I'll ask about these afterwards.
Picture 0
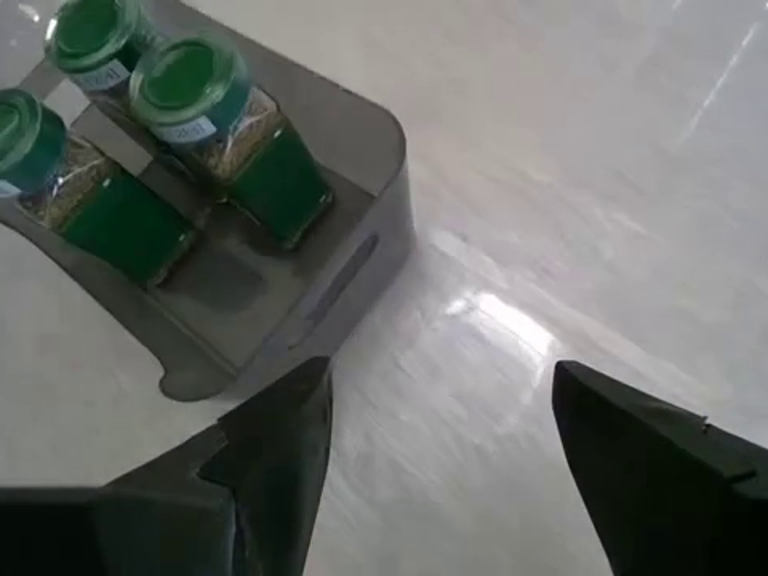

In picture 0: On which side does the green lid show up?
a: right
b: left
b
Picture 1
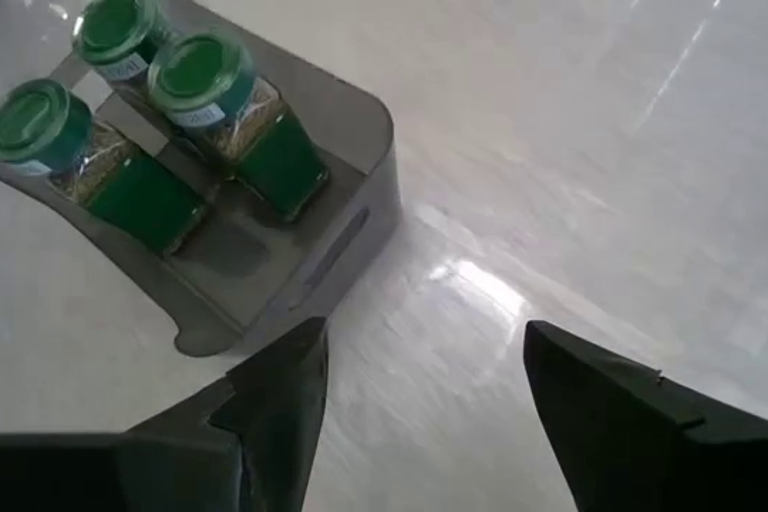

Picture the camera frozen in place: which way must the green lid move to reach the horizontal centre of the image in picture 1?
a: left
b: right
b
